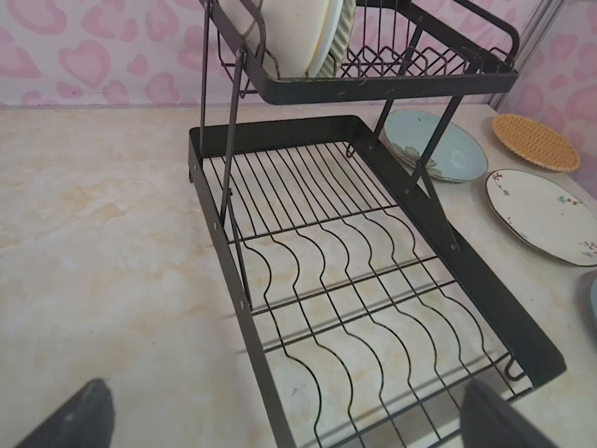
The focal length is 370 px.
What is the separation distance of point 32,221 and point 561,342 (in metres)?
0.66

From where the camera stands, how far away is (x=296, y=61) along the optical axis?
0.24m

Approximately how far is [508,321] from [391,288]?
12.7 cm

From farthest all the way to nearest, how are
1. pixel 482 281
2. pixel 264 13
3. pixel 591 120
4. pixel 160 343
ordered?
pixel 591 120 > pixel 482 281 > pixel 160 343 > pixel 264 13

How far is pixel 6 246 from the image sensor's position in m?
0.39

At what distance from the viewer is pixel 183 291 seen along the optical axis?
1.335 ft

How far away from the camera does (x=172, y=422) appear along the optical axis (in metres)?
0.33

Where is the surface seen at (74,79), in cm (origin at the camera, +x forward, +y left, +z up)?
(56.4, 36.7, 22.1)

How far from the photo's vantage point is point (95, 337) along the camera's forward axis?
35.6 cm

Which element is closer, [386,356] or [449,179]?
[386,356]

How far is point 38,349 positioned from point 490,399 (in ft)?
1.27

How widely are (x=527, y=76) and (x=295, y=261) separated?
29.95 inches

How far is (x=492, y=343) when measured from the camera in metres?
0.46

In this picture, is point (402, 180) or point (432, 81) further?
point (402, 180)

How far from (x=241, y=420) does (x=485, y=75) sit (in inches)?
14.38

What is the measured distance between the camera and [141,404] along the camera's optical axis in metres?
0.33

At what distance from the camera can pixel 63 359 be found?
33.8 centimetres

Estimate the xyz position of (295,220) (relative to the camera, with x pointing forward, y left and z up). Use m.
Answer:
(0.505, 0.007, 0.006)

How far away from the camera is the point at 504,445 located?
0.08 meters

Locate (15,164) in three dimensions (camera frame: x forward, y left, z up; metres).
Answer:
(0.466, 0.379, 0.076)

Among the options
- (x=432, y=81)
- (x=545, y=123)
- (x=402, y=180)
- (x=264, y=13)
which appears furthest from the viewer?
(x=545, y=123)

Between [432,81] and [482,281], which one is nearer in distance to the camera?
[432,81]

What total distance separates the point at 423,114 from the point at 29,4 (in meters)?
0.70
